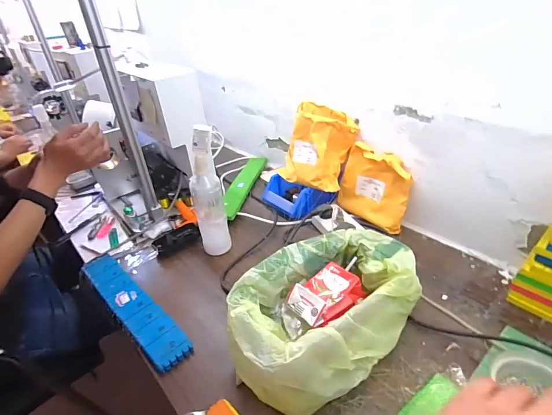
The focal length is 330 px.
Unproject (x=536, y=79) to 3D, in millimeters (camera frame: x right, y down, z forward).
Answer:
(390, -191, 500)

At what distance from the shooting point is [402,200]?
71.8cm

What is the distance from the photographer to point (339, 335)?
43.3 centimetres

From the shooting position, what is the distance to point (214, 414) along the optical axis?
1.423 feet

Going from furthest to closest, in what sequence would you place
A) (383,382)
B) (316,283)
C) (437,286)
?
1. (437,286)
2. (316,283)
3. (383,382)

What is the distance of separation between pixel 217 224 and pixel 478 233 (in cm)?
52.5

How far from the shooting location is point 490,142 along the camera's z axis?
57.9 cm

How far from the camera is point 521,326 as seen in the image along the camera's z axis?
531 millimetres

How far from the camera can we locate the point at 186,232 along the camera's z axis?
790 millimetres

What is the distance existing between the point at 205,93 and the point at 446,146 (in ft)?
2.708

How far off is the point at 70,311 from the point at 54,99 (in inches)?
41.54

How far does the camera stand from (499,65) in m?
0.522

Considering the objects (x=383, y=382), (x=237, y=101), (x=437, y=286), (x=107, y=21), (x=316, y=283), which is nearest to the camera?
(x=383, y=382)

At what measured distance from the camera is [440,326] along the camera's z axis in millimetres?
544

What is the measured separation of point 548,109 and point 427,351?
16.09 inches

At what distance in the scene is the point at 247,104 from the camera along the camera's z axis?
103.8 centimetres

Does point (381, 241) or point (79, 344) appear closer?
point (381, 241)

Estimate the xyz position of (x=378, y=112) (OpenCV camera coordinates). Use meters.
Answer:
(0.220, -0.205, 0.717)

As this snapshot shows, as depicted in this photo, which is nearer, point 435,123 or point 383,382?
point 383,382

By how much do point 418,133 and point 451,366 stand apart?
1.371ft

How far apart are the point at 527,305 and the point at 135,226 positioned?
0.816 metres

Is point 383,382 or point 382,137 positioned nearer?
point 383,382

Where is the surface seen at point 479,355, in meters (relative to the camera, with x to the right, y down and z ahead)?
(0.302, 0.219, 0.495)
